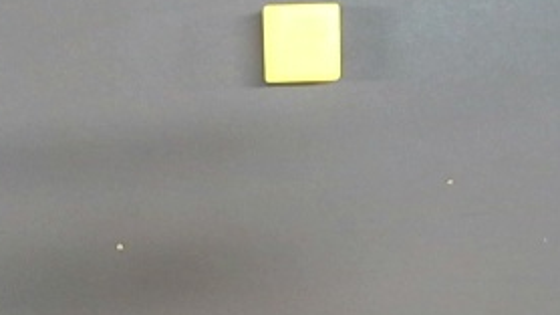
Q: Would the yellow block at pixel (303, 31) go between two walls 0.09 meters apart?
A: yes
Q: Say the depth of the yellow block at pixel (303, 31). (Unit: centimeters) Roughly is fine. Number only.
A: 50
